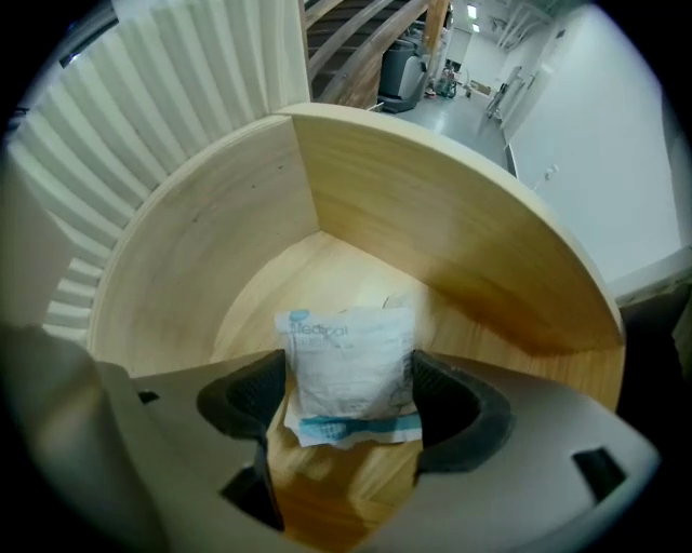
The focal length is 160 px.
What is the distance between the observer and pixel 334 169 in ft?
0.25

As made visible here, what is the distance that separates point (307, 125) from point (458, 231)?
0.09 meters

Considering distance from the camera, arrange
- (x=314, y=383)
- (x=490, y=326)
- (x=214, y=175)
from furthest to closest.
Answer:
(x=490, y=326), (x=314, y=383), (x=214, y=175)

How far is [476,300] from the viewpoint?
0.10 meters

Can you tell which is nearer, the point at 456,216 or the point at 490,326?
the point at 456,216

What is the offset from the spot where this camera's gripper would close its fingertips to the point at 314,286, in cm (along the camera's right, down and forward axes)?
(-2.0, -4.3, 2.7)

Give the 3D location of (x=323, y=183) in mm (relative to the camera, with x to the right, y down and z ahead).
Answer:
(-14, -56, 91)

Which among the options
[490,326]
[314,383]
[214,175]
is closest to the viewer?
[214,175]

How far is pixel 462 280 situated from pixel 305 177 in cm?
12.2

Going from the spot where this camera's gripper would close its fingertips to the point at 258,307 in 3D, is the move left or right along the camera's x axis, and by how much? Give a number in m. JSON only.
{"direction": "left", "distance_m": 0.070}

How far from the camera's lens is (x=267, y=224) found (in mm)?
110

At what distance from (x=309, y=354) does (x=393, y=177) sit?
0.10m

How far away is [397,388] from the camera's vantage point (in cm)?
8.1

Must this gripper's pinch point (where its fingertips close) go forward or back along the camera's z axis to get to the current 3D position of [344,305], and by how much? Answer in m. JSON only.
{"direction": "forward", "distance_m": 0.020}

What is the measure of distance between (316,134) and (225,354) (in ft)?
0.58

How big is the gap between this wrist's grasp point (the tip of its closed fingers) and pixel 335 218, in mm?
96

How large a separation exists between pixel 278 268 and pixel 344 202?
85 mm

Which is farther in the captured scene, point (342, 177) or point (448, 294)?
point (448, 294)

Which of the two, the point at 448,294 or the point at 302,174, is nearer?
the point at 302,174

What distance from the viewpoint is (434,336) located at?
114 millimetres

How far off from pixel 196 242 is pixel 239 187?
0.135 ft

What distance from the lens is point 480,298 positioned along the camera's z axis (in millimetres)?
96

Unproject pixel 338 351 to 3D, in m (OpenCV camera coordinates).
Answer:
(-0.004, 0.041, 0.082)

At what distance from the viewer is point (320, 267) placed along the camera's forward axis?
0.455ft

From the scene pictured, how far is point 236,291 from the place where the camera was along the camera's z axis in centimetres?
13.0

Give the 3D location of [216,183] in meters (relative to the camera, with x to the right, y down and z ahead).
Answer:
(-0.065, -0.046, 0.062)

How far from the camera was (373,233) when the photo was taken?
0.11 meters
